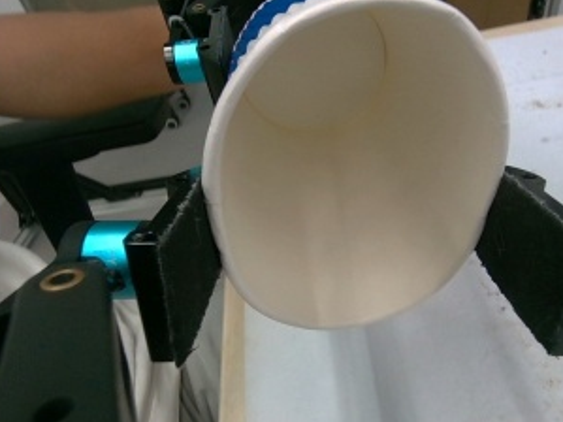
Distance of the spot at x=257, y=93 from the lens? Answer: 150 mm
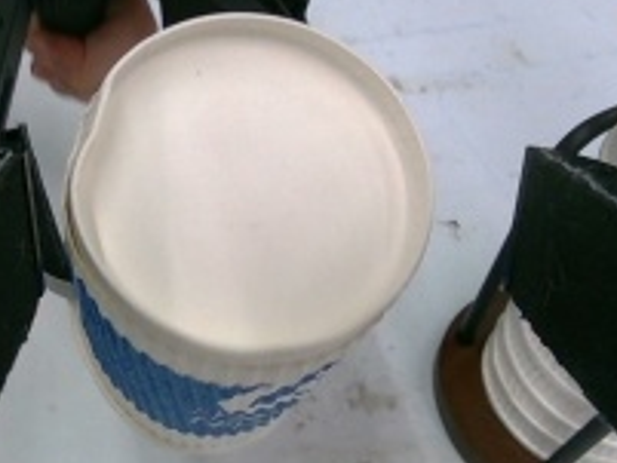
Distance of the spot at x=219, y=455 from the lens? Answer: 264 mm
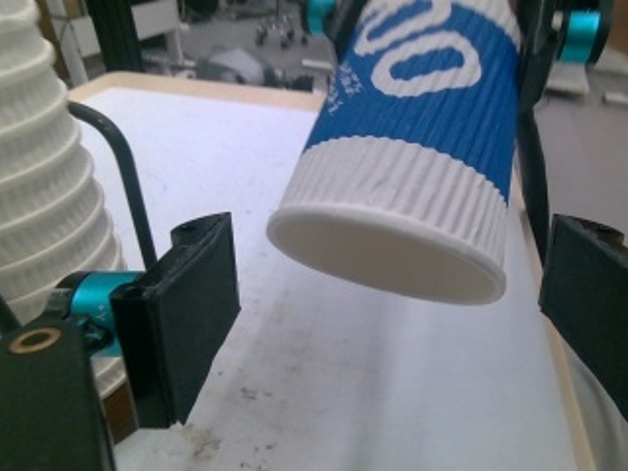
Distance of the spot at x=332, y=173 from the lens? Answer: 104 mm
